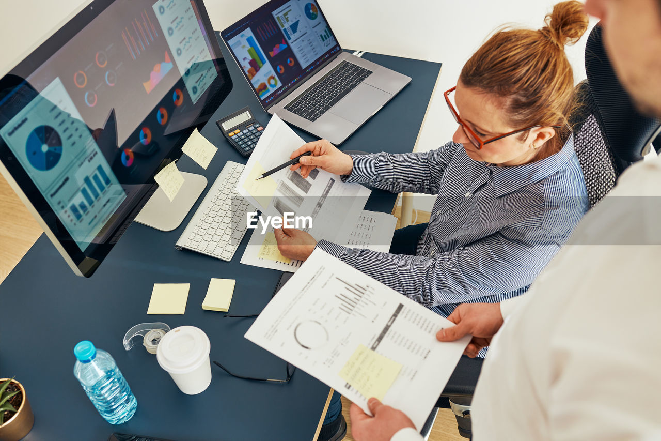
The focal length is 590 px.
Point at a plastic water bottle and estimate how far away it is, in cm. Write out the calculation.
Position in the image: (104, 383)
Edges: (78, 343), (127, 420)
Size in pixels = √((127 − 78)² + (420 − 343)²) = 91 px
Actual size ≈ 14.7 cm
Distance from the camera = focal length × actual size / size in pixels = 590 × 14.7 / 91 = 95.3 cm
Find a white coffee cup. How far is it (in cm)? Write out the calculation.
Position in the image: (186, 358)
Edges: (176, 328), (198, 393)
Size in pixels = √((198 − 176)² + (393 − 328)²) = 69 px
Actual size ≈ 11.0 cm
Distance from the camera = focal length × actual size / size in pixels = 590 × 11.0 / 69 = 94.1 cm
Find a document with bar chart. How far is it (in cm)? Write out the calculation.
Position in the image: (358, 336)
Edges: (275, 297), (447, 378)
Size in pixels = √((447 − 275)² + (378 − 297)²) = 190 px
Actual size ≈ 31.8 cm
Distance from the camera = focal length × actual size / size in pixels = 590 × 31.8 / 190 = 98.7 cm
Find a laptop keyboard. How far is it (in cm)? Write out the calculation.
Position in the image: (328, 91)
Edges: (296, 113), (363, 67)
Size in pixels = √((363 − 296)² + (113 − 67)²) = 81 px
Actual size ≈ 22.3 cm
Distance from the camera = focal length × actual size / size in pixels = 590 × 22.3 / 81 = 162.4 cm
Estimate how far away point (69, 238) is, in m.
0.97
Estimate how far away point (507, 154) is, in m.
1.13
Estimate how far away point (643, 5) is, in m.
0.59
